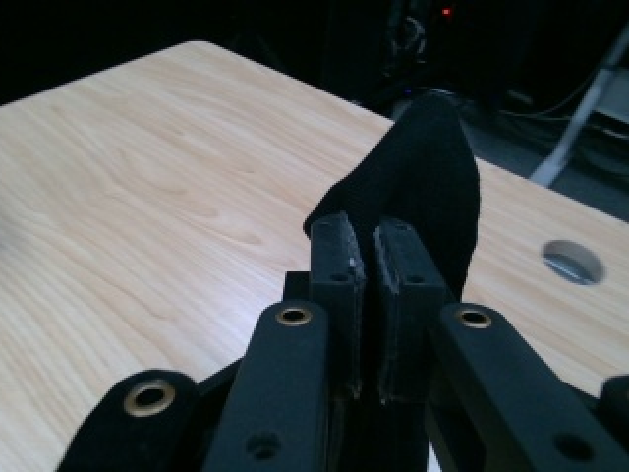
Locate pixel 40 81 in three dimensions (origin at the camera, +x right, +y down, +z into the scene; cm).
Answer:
(-60.0, -33.8, 94.2)

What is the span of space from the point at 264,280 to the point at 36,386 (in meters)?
0.152

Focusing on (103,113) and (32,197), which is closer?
(32,197)

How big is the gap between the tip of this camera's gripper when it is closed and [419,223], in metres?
0.022

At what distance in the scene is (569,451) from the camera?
0.047m

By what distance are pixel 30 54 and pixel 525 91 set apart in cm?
173.0

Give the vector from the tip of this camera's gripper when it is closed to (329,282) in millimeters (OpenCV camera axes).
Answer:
(-9, 2, -37)

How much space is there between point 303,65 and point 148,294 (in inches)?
54.28

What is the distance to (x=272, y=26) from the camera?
1387mm

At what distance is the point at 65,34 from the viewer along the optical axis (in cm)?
94.9

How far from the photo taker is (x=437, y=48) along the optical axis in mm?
1749

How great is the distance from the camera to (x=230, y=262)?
327 millimetres

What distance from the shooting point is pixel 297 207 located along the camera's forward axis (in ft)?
1.228

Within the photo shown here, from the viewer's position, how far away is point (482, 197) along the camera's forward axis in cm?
39.8

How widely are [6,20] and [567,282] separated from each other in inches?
41.54

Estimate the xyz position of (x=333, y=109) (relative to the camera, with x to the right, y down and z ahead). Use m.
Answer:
(0.022, -0.148, 0.497)

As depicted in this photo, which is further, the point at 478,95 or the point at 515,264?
the point at 478,95

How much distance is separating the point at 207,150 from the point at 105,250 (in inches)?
5.78

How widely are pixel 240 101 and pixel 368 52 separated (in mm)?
1094

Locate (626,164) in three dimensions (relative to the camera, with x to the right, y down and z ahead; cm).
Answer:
(126.2, -29.0, 168.8)

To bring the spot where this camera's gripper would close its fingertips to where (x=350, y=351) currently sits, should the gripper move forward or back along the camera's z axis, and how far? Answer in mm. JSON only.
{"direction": "back", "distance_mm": 34}

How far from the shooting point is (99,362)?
265mm

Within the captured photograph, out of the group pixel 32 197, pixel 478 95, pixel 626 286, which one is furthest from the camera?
pixel 478 95

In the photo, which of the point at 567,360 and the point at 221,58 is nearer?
the point at 567,360

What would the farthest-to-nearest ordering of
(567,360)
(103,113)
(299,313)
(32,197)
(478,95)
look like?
1. (478,95)
2. (103,113)
3. (32,197)
4. (567,360)
5. (299,313)

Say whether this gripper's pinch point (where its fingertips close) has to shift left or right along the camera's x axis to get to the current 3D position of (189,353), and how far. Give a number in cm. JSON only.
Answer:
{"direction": "left", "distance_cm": 9.0}

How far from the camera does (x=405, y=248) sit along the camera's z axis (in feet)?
0.286
